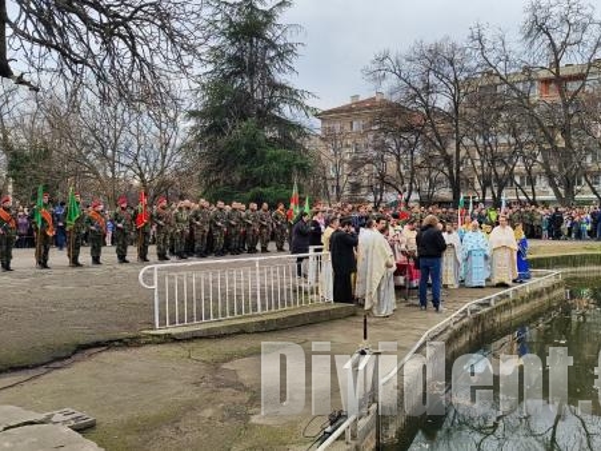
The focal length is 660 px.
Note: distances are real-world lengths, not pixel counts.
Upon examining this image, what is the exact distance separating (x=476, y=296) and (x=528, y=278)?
3681mm

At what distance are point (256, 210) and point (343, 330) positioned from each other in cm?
1328

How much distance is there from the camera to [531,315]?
48.0 feet

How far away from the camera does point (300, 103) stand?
104ft

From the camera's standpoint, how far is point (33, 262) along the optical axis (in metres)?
17.9

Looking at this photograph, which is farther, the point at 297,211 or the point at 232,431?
the point at 297,211

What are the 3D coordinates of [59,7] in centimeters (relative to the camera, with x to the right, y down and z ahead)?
(-321, -290, 892)

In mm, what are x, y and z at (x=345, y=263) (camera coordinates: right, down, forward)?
(787, 659, 11439)

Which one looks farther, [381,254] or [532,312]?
[532,312]

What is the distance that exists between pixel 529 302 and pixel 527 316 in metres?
0.57

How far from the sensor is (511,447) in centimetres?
699

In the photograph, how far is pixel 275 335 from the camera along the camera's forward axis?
9489 mm

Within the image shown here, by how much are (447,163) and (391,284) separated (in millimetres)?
36271

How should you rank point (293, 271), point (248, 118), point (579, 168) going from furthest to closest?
point (579, 168)
point (248, 118)
point (293, 271)

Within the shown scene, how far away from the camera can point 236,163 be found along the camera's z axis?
99.8 feet

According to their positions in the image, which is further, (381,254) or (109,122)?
(109,122)

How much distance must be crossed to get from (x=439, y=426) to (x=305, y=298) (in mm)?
4428

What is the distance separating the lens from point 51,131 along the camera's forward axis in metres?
36.0

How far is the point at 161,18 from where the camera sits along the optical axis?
9.65m

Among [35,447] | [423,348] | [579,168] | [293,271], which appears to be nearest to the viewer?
[35,447]

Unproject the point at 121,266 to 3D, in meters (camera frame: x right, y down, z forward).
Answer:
(-4.47, 1.02, 16.73)

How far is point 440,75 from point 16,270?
112 ft

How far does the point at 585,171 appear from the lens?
41.6 meters
